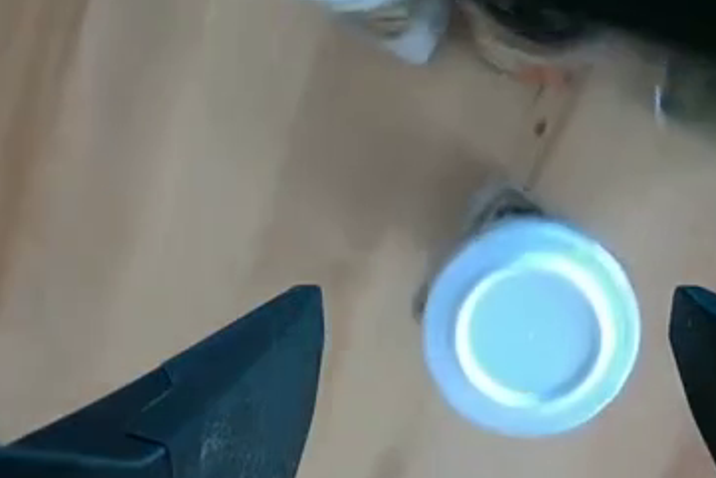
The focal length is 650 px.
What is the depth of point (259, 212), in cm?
24.3
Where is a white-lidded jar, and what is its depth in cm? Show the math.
Pixel: (532, 331)
Edges: (453, 407), (609, 251)
Size in pixels = sqrt((609 - 453)^2 + (407 - 251)^2) = 221 px
Real size: about 4.7 cm
Depth = focal length * real size / size in pixels = 650 * 4.7 / 221 = 13.8 cm
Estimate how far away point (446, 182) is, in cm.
23.7
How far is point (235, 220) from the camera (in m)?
0.24
